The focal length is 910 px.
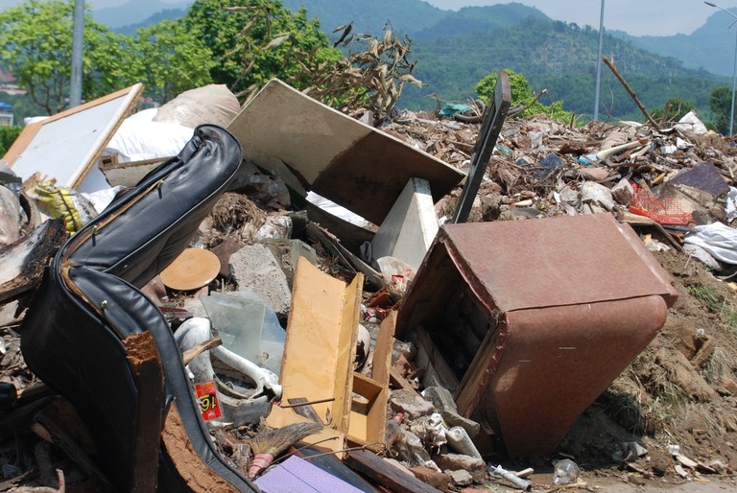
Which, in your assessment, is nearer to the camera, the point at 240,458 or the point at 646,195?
the point at 240,458

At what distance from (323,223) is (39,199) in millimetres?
2568

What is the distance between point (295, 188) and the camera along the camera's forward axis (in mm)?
7825

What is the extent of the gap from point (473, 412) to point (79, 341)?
112 inches

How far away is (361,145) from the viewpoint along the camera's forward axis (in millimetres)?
7425

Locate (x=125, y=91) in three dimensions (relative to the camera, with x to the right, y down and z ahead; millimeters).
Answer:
(-2217, -1413, 8284)

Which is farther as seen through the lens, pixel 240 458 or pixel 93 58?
pixel 93 58

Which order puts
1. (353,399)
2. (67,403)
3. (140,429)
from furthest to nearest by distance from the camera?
(353,399), (67,403), (140,429)

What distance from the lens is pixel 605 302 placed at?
5.19 m

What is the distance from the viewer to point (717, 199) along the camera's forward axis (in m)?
9.54

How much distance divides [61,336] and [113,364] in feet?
1.09

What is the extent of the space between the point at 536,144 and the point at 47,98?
14.1m

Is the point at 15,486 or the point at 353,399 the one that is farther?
the point at 353,399

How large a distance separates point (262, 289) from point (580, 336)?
2.06 meters

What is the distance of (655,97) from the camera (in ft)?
245

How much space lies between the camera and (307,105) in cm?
714

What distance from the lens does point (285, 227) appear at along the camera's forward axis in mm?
6995

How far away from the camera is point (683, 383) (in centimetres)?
623

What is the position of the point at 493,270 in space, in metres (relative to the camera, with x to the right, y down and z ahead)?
(0.72, 0.14, 5.28)

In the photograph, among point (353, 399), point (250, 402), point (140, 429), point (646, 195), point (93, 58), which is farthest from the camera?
point (93, 58)

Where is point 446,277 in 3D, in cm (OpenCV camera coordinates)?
(50, 20, 588)

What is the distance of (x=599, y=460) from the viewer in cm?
574

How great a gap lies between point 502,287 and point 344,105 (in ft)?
19.2
